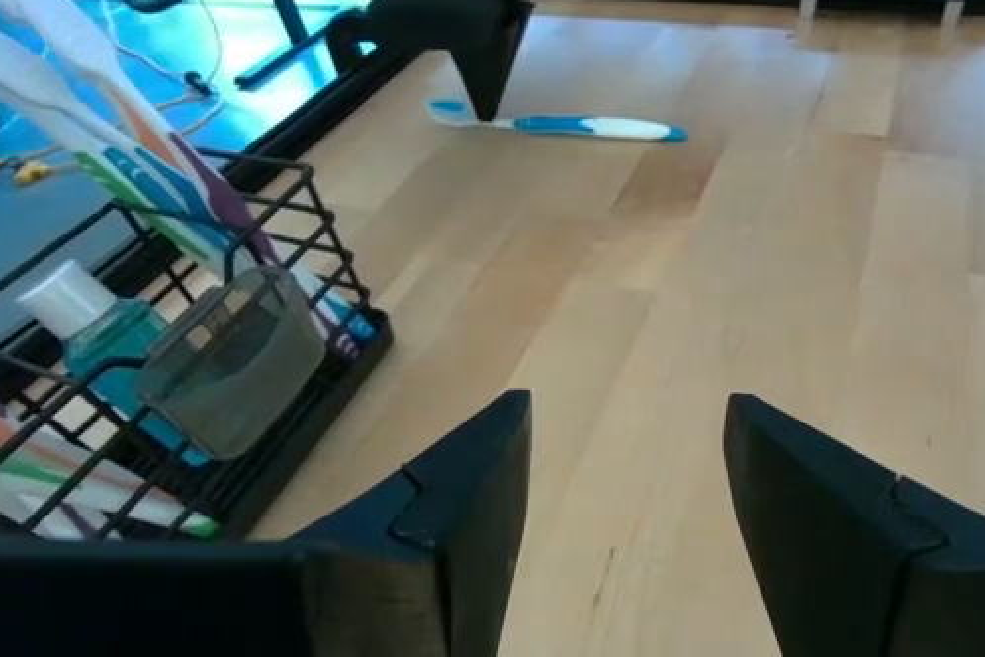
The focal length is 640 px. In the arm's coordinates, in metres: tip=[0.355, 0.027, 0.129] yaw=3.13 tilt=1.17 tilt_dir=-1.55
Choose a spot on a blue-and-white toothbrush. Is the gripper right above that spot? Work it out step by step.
Blue-and-white toothbrush: at (449, 111)
Spot straight below the gripper: below the image
Gap right in the image ≈ -0.112 m
Gap up in the image ≈ 0.390 m
Image right, in the arm's axes = (cos(yaw), sin(yaw)) = (cos(3.13), sin(3.13)) = (-1.000, 0.012)
Image up, in the arm's axes = (-sin(yaw), cos(yaw)) = (-0.012, -1.000)
Move = gap right × image right + gap up × image up = -0.112 × (-1.000, 0.012) + 0.390 × (-0.012, -1.000) = (0.107, -0.391) m
Target = tip + move = (0.355, 0.027) + (0.107, -0.391) = (0.462, -0.364) m
Distance to move = √(0.107² + (-0.391)²) = 0.405 m
Lined up (within 0.02 m)? 0.405 ≥ 0.02, so no
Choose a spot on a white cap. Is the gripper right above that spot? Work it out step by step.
White cap: at (68, 299)
Spot straight below the gripper: below the image
Gap right in the image ≈ -0.195 m
Gap up in the image ≈ 0.101 m
Image right, in the arm's axes = (cos(yaw), sin(yaw)) = (cos(3.13), sin(3.13)) = (-1.000, 0.012)
Image up, in the arm's axes = (-sin(yaw), cos(yaw)) = (-0.012, -1.000)
Move = gap right × image right + gap up × image up = -0.195 × (-1.000, 0.012) + 0.101 × (-0.012, -1.000) = (0.194, -0.103) m
Target = tip + move = (0.355, 0.027) + (0.194, -0.103) = (0.549, -0.076) m
Distance to move = √(0.194² + (-0.103)²) = 0.220 m
Lined up (within 0.02 m)? 0.220 ≥ 0.02, so no
